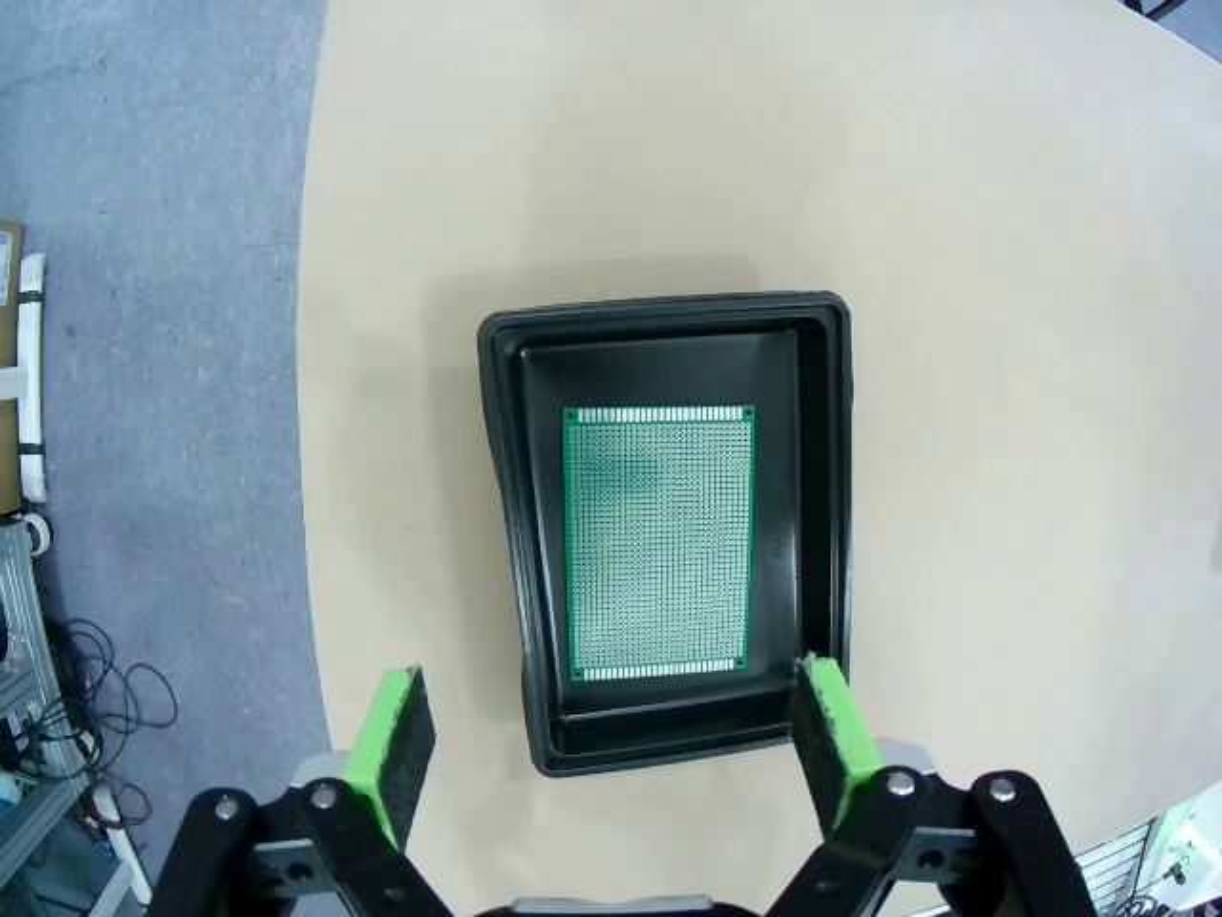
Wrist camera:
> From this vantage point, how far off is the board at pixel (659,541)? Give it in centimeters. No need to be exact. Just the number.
28
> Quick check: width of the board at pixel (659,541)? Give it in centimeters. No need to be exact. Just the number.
8
